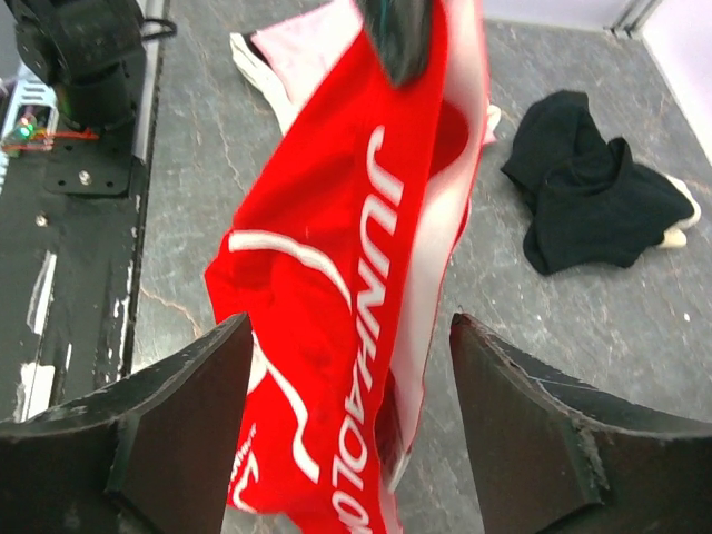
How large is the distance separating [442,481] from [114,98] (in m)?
0.439

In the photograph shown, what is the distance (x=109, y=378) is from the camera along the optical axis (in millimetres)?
368

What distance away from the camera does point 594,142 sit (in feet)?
1.781

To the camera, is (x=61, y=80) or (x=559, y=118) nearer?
(x=61, y=80)

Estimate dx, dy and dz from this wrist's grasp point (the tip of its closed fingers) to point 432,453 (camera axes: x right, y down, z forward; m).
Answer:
(0.064, 0.135, 0.243)

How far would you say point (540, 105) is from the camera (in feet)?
1.924

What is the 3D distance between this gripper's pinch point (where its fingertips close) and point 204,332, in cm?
28.3

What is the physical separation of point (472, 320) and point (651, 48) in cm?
83.1

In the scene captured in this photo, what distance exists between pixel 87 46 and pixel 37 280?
0.621ft

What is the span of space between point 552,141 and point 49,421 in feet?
1.766

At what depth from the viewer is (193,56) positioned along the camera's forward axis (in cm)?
54.3

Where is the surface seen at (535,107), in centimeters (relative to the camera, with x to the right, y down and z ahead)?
(22.1, -19.7, 59.1)

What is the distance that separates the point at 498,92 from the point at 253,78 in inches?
12.33

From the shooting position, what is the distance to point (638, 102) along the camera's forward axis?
26.50 inches

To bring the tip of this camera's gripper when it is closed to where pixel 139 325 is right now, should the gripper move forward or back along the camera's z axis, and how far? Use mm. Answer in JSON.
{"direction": "forward", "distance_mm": 243}

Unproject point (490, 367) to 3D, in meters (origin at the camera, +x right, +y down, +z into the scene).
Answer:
(0.030, 0.022, 0.106)

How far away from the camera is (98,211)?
42.9cm

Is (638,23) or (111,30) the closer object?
(111,30)

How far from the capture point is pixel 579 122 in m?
0.533

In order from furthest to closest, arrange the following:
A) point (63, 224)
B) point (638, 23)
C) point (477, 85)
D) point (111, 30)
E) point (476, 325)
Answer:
1. point (638, 23)
2. point (63, 224)
3. point (111, 30)
4. point (476, 325)
5. point (477, 85)

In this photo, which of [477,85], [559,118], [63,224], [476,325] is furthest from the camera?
[559,118]

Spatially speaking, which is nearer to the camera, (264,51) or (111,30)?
(111,30)

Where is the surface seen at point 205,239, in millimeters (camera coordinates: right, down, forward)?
(-138, -25, 439)

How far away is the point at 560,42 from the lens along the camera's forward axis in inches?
27.61

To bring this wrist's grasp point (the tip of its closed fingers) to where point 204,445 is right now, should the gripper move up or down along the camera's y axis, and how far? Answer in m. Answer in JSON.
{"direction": "down", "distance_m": 0.021}

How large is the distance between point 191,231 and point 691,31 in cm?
76.0

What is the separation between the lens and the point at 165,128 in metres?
0.489
